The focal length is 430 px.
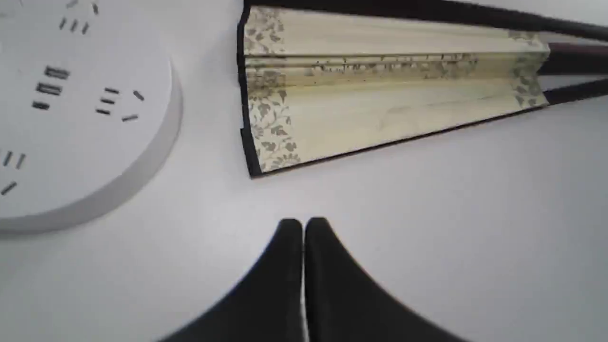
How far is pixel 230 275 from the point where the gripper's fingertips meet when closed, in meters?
0.12

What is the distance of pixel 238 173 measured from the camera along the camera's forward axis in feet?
0.82

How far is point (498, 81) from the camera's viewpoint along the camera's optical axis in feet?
0.93

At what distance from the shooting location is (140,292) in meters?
0.22

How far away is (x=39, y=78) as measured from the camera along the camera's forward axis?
226 millimetres

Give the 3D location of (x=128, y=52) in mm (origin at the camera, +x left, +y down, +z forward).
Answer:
(94, -52, 238)

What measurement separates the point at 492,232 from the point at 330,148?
0.347ft

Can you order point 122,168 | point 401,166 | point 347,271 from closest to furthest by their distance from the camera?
point 347,271 < point 122,168 < point 401,166

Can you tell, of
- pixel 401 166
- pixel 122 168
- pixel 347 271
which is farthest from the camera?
pixel 401 166

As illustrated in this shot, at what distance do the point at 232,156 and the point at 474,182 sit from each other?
0.15m

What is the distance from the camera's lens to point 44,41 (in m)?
0.23

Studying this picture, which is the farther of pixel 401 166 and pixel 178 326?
pixel 401 166

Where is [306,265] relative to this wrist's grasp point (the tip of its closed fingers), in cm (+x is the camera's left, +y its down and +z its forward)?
(0.0, -0.3, -2.7)

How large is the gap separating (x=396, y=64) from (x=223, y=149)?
0.393 ft

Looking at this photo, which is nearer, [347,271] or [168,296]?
[347,271]

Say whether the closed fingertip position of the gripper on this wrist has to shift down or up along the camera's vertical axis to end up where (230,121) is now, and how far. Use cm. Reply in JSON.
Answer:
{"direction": "up", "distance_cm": 4.4}

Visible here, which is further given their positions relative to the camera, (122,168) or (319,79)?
(319,79)

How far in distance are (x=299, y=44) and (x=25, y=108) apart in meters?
0.15

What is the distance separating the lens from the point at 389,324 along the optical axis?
6.6 cm

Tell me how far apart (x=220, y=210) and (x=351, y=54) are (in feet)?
0.41

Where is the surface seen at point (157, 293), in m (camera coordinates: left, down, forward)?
(0.072, 0.076, 0.221)

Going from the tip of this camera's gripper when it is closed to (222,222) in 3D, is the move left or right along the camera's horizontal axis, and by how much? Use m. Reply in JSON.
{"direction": "left", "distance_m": 0.044}

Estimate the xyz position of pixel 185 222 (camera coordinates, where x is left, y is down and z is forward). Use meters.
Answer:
(0.062, 0.042, 0.236)

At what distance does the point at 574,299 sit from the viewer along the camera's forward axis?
0.24 m

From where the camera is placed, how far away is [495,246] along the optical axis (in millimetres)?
248

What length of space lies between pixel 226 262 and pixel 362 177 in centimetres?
9.2

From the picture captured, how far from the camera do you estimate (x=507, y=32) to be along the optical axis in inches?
11.19
